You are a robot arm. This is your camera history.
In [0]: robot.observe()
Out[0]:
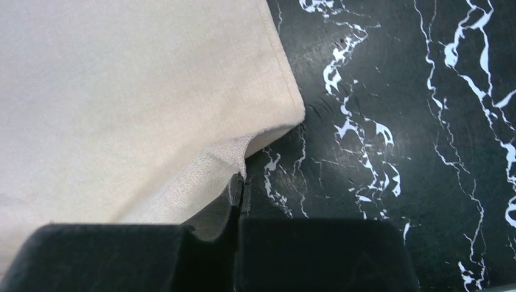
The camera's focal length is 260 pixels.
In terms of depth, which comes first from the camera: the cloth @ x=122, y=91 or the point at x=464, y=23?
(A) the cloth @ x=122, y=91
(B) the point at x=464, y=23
(B) the point at x=464, y=23
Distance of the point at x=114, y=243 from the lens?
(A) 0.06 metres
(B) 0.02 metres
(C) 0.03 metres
(C) 0.03 metres
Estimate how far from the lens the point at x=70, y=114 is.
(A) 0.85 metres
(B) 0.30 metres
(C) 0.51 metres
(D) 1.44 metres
(B) 0.30 metres
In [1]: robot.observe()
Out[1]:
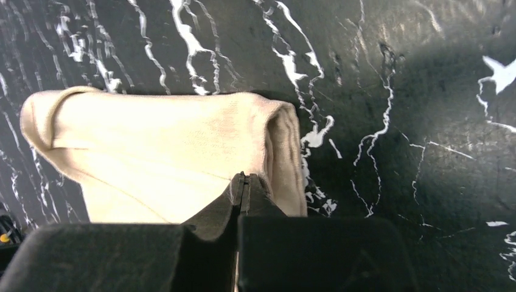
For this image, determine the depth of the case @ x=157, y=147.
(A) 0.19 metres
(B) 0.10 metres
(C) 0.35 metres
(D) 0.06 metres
(A) 0.19 metres
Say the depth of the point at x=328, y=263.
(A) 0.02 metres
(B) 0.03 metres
(B) 0.03 metres
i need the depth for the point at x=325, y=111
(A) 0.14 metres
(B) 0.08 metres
(A) 0.14 metres
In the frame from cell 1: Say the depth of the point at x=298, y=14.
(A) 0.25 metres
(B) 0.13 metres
(B) 0.13 metres
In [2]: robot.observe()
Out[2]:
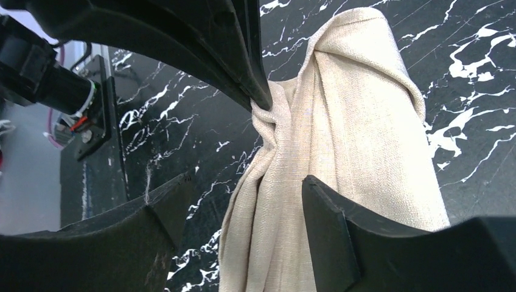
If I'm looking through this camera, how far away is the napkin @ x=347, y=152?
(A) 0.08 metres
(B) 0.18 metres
(B) 0.18 metres
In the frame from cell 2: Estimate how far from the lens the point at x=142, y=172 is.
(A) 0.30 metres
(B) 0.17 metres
(A) 0.30 metres
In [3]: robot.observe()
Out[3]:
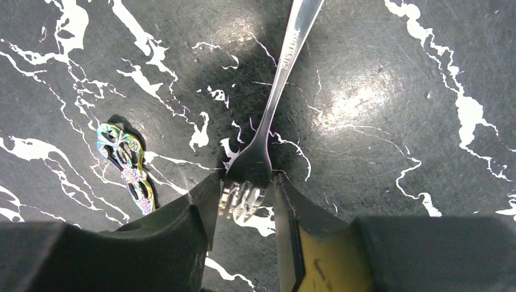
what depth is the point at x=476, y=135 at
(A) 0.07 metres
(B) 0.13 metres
(B) 0.13 metres
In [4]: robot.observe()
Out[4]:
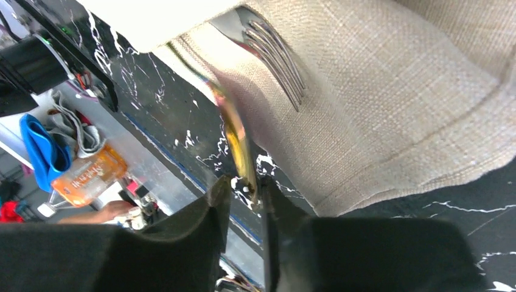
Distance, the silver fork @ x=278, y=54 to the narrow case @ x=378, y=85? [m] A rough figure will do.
0.04 metres
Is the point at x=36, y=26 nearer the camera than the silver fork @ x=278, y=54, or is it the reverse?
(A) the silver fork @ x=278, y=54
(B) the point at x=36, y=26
(A) the silver fork @ x=278, y=54
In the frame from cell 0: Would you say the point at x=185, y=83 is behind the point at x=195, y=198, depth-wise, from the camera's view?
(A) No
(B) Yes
(B) Yes
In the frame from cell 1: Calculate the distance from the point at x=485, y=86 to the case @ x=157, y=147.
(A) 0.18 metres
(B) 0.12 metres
(A) 0.18 metres
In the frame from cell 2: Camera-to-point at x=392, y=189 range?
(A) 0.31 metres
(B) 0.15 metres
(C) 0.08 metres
(B) 0.15 metres
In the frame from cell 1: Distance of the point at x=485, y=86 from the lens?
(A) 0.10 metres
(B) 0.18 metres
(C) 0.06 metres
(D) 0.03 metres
(A) 0.10 metres
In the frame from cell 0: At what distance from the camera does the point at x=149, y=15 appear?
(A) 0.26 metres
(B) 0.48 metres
(A) 0.26 metres
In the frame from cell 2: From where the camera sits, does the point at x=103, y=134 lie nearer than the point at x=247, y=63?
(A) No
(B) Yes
(A) No
